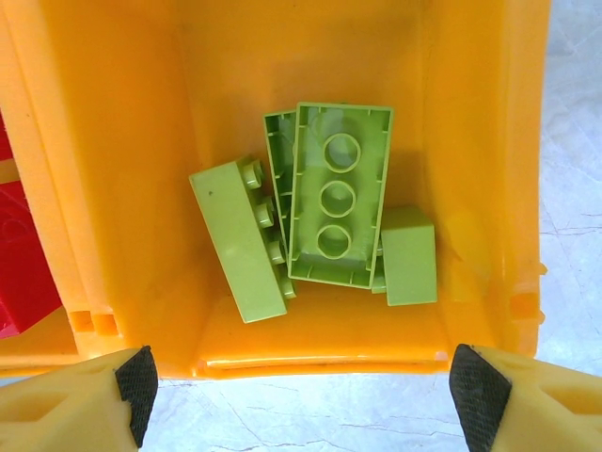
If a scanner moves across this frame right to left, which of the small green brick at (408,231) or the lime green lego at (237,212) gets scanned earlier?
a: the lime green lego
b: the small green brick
b: the small green brick
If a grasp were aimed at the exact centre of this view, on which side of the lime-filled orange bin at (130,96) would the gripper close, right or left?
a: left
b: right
b: right
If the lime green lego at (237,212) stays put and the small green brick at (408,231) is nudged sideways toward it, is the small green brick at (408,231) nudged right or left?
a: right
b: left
b: left
